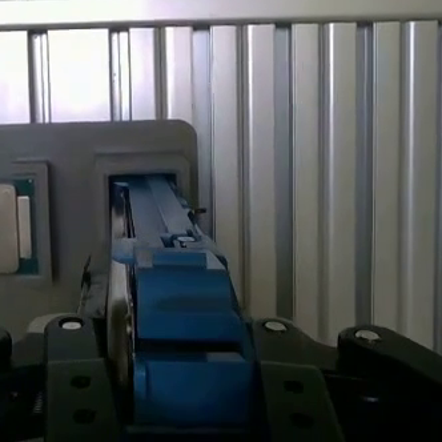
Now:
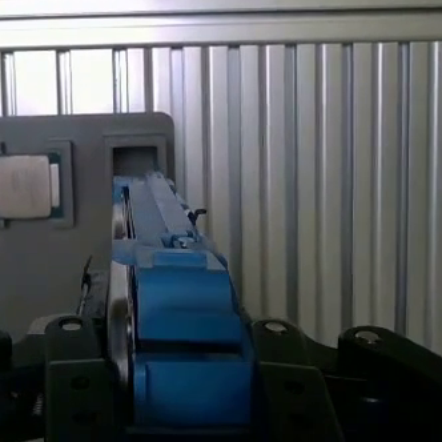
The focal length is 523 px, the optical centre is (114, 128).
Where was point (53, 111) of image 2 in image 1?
[25, 118]
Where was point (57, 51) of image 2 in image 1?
[30, 32]
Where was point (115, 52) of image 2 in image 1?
[112, 34]
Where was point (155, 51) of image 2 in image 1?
[169, 31]
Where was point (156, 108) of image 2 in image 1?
[171, 115]
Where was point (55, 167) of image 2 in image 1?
[25, 200]
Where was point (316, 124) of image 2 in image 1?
[398, 137]
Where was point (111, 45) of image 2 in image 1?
[106, 24]
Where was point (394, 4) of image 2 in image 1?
out of view
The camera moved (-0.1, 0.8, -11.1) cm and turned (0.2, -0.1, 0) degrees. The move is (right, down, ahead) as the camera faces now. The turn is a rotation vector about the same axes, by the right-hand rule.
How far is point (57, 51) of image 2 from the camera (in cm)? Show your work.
In image 1: (30, 32)
Lens distortion: small
With the camera's turn undone = (30, 32) rotated by (-0.2, 0.1, 0) degrees = (31, 34)
Shift in x = 31 - 57 = -26 px
Pixels from centre = 31 - 114 = -83 px
Depth = (focal length * move right - pixels from centre * move ahead) / shift = (523 * (-0.1) - (-83) * (-11.1)) / (-26) = (-52.3 - 921.3) / (-26) = -973.6 / (-26) = 37.4 cm
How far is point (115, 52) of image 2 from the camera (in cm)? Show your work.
In image 1: (112, 34)
Lens distortion: small
With the camera's turn undone = (112, 34) rotated by (-0.2, 0.1, 0) degrees = (113, 36)
Shift in y = 36 - 52 = -16 px
Pixels from centre = 36 - 128 = -92 px
Depth = (focal length * move down - pixels from centre * move ahead) / shift = (523 * 0.8 - (-92) * (-11.1)) / (-16) = (418.4 - 1021.2) / (-16) = -602.8 / (-16) = 37.7 cm
